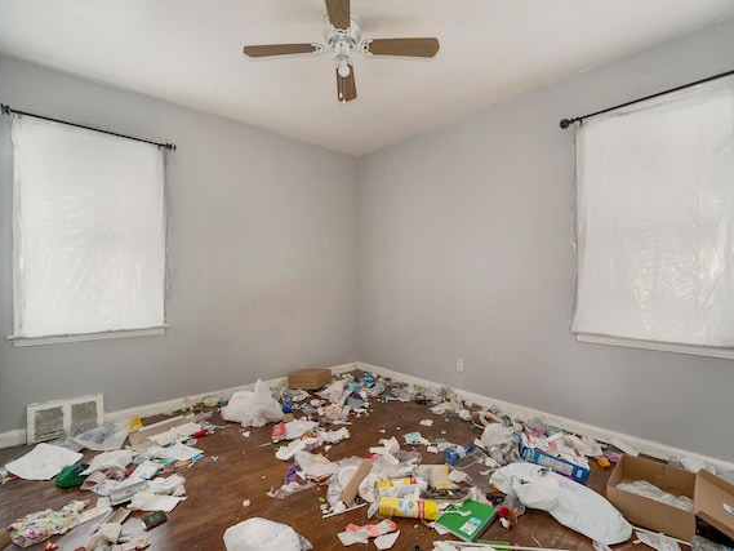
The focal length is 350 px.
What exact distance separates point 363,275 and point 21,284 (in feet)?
9.69

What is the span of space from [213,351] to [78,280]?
1157mm

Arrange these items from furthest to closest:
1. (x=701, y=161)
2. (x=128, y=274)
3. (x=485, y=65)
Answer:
(x=128, y=274) > (x=485, y=65) > (x=701, y=161)

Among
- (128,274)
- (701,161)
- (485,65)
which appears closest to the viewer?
(701,161)

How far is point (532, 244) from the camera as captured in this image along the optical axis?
2.74 metres

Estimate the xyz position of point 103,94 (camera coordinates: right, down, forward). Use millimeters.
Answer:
(-2025, -1395, 2800)

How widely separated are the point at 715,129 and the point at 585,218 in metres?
0.80

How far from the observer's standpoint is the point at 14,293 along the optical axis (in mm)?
2473

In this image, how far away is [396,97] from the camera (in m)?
2.90

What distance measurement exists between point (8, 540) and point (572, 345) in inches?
129

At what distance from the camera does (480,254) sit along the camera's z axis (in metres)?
3.09

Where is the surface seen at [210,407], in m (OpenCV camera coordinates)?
(-1.36, 1.16, 3.14)

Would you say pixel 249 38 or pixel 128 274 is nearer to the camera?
pixel 249 38

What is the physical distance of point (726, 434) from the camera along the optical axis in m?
1.90

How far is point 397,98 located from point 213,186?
185 centimetres

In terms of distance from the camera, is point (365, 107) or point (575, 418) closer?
point (575, 418)

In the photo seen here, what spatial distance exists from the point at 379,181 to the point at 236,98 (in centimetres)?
171

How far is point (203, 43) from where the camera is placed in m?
2.29

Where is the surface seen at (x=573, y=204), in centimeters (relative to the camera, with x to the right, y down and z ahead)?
(152, -52, 249)

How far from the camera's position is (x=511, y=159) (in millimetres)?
2867

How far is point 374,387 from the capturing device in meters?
3.51

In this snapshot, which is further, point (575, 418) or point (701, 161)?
point (575, 418)

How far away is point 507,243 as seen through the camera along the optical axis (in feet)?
9.49
